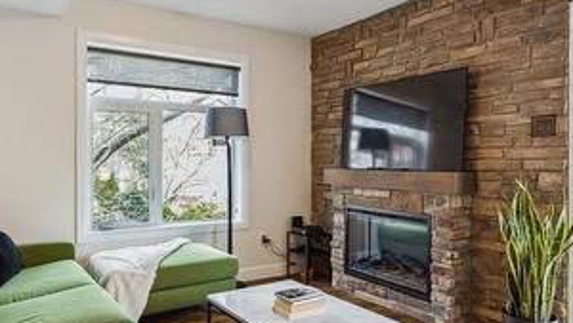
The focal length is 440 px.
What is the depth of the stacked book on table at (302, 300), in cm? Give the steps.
Opposite edges: (272, 306), (326, 296)
Real size ≈ 28.3 cm
Size in the image = √((326 - 272)² + (306 - 296)²) = 55 px
Depth = focal length × real size / size in the image = 440 × 28.3 / 55 = 226.4 cm
